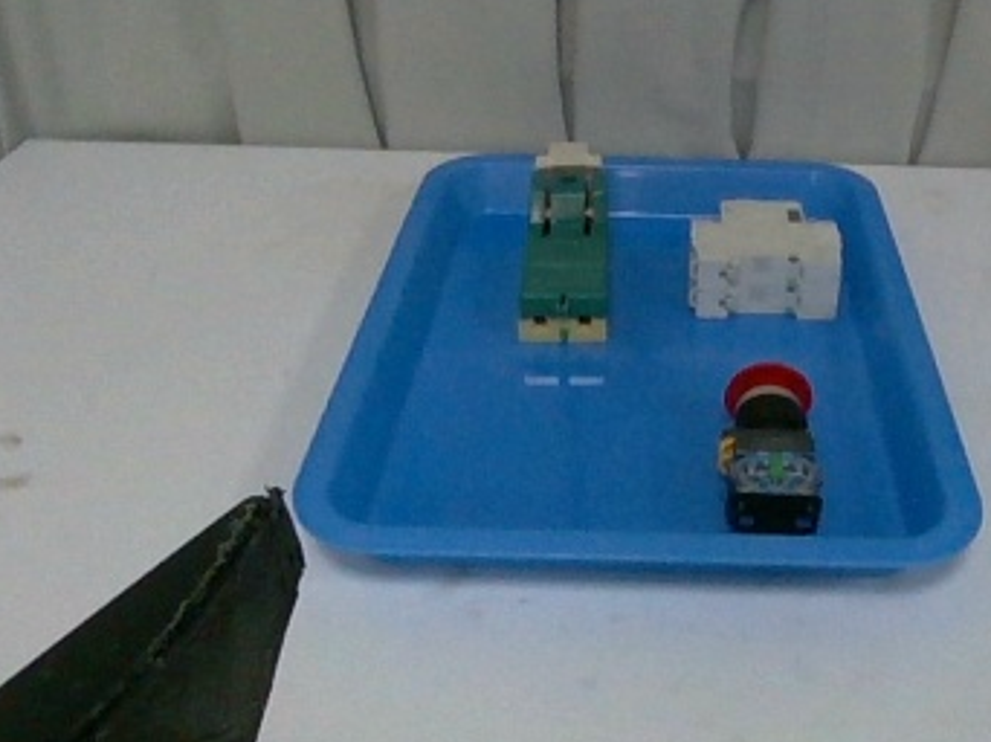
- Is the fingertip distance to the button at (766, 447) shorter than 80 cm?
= yes
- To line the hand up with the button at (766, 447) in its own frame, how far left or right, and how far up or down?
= 4.1 cm right / 22.7 cm down
